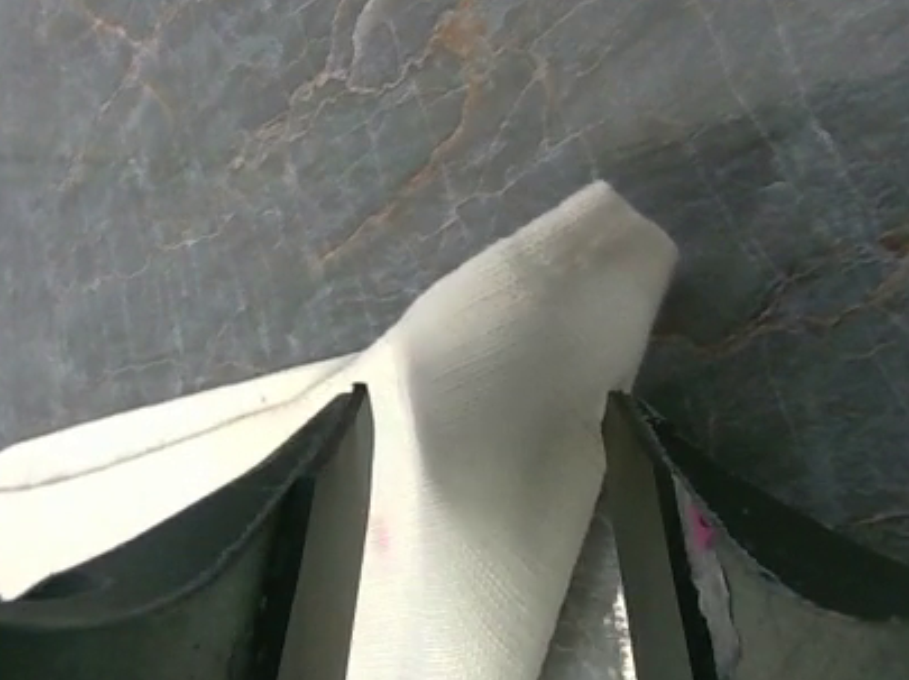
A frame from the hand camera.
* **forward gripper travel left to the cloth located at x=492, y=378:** 9 millimetres.
